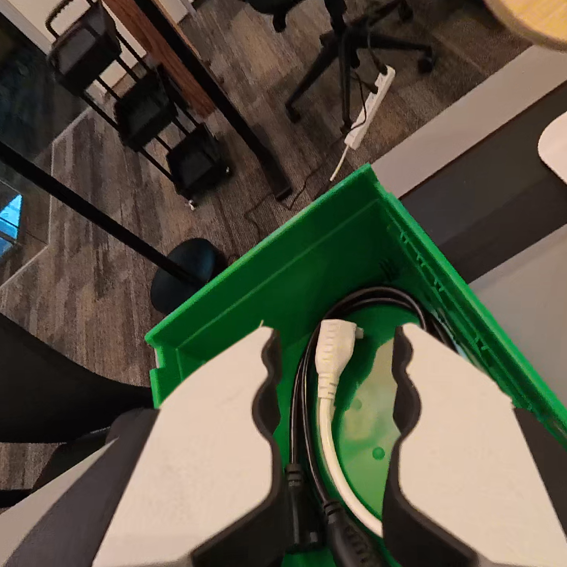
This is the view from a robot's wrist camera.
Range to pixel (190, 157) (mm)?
around 2330 millimeters

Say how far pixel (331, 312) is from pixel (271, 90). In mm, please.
around 2234 millimeters

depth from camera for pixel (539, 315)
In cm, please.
around 26.7 centimeters

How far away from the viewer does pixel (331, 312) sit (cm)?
around 35.0 centimeters

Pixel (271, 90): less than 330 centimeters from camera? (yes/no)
yes

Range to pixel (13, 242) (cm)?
around 318.5 centimeters

